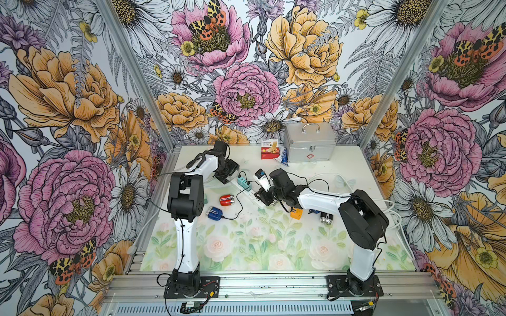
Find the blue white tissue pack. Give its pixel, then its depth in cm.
(282, 158), 112.6 cm
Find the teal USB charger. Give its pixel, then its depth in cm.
(241, 181), 98.8 cm
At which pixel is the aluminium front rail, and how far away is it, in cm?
(158, 287), 75.2 cm
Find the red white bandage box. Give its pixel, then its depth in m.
(270, 148), 1.169 m
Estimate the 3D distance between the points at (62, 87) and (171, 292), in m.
0.753
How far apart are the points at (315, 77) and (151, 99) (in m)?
0.812
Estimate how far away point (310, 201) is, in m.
0.640
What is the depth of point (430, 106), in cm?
78.0
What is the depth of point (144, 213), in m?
0.993
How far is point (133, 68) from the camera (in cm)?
87.6
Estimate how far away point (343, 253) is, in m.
0.839
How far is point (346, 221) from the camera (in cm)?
51.6
